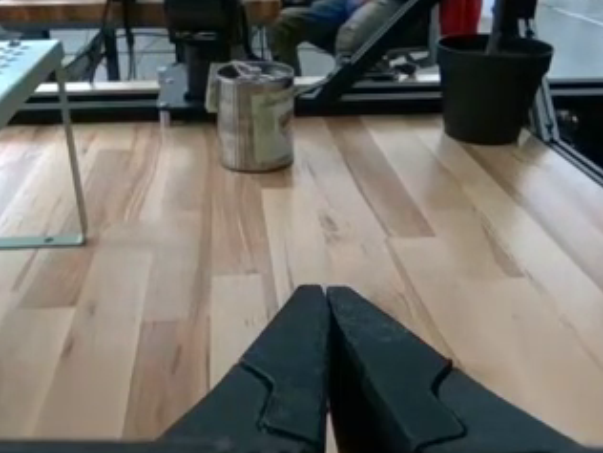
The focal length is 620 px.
I want to know how far pixel (556, 140) is from the camera. roughly 26 in
the depth at pixel (184, 190)? roughly 22 in
Report the point-to-point distance between pixel (556, 140) and pixel (184, 190). roughly 15 in
How much further away from here is pixel (546, 125) than pixel (264, 308)? roughly 11 in
Is pixel (92, 88) more in the foreground than pixel (281, 408)? Yes or no? no
